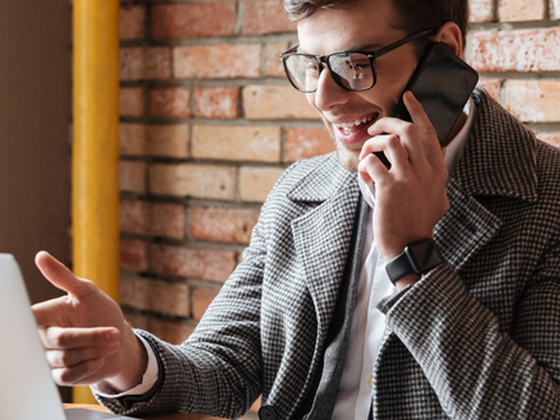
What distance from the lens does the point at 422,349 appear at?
123 cm

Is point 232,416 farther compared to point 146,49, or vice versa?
point 146,49

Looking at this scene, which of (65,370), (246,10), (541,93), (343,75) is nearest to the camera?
(65,370)

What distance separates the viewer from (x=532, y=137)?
1.48 meters

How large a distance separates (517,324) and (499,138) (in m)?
0.29

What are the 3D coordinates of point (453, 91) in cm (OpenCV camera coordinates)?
(25, -17, 145)

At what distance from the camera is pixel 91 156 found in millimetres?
2208

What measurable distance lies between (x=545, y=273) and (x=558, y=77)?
1.89 feet

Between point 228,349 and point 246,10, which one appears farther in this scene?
point 246,10

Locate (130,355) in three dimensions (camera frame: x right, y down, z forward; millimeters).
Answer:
(-200, 195, 1319)

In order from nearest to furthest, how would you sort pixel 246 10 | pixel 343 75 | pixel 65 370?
pixel 65 370
pixel 343 75
pixel 246 10

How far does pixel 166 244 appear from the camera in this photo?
232 cm

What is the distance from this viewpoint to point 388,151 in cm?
131

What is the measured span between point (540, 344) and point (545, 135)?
64 centimetres

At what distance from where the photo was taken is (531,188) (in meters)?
1.38

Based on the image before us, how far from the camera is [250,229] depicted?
2.16 metres

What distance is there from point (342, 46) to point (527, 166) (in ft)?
1.02

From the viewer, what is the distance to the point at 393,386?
135 centimetres

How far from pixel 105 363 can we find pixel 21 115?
3.80 feet

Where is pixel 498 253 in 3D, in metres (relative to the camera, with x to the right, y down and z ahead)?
(0.29, 0.06, 1.35)

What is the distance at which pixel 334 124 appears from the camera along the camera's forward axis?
1497 mm

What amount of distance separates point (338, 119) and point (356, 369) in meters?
0.37

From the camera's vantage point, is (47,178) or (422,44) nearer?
(422,44)
